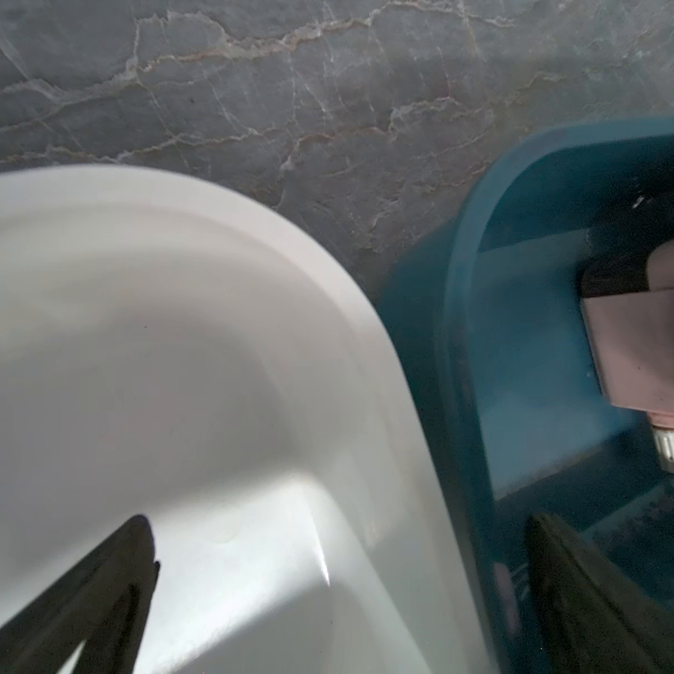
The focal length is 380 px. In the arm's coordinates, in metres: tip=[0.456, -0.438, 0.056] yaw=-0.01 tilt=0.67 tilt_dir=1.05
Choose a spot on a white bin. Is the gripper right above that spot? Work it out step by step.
White bin: at (26, 192)
Where the gripper would land: (298, 497)
Error right in the image ≈ -0.059 m
Error up in the image ≈ 0.064 m
Image right, in the arm's axes = (cos(yaw), sin(yaw)) = (cos(-0.01), sin(-0.01)) = (1.000, -0.010)
Image up, in the arm's axes = (-sin(yaw), cos(yaw)) = (0.010, 1.000)
Move = error right × image right + error up × image up = -0.059 × (1.000, -0.010) + 0.064 × (0.010, 1.000) = (-0.058, 0.065) m
Goal = tip + move = (0.456, -0.438) + (-0.058, 0.065) = (0.398, -0.373) m
Distance to move = √((-0.058)² + 0.065²) = 0.087 m
Lined up (within 0.02 m)? 0.087 ≥ 0.02, so no
